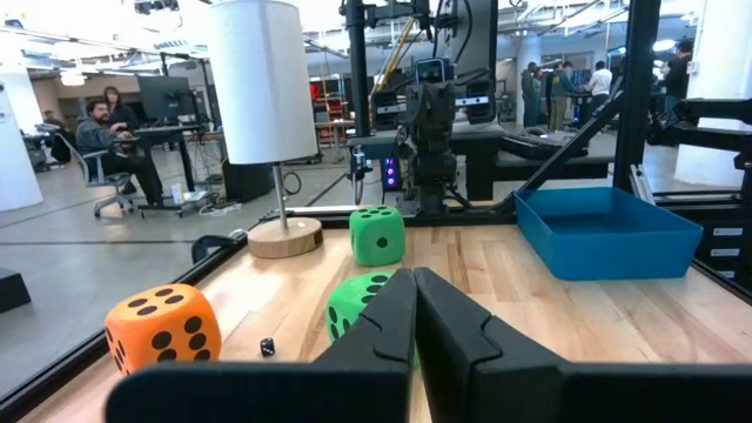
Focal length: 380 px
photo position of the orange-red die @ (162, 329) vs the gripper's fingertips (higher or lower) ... lower
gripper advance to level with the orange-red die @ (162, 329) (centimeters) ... 19.1
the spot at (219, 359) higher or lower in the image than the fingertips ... lower
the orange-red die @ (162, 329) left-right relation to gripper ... left
